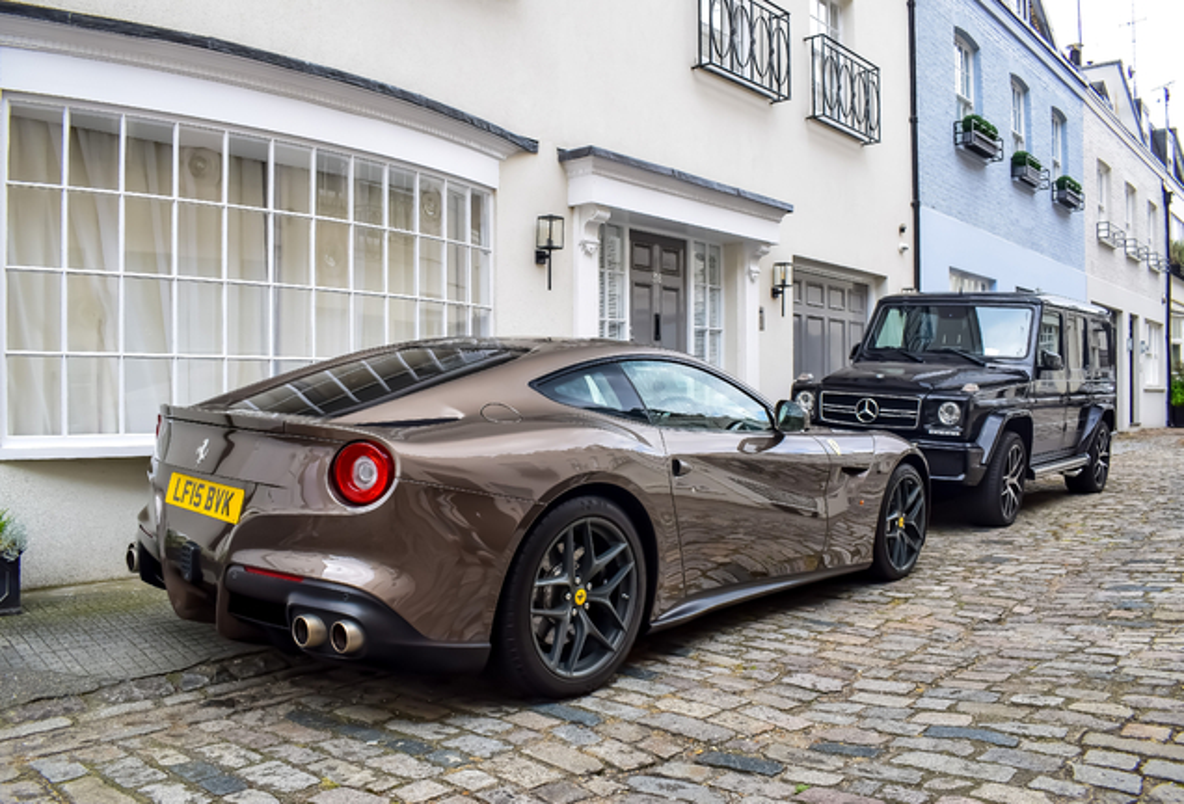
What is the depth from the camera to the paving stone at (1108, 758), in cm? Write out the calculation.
Opposite edges: (1084, 755), (1138, 764)
Actual size parallel to the image plane ≈ 16.3 cm
Size in the image = √((1138 - 1084)² + (764 - 755)²) = 55 px
Focal length ≈ 950 px
Depth = focal length · actual size / size in the image = 950 · 16.3 / 55 = 281.5 cm
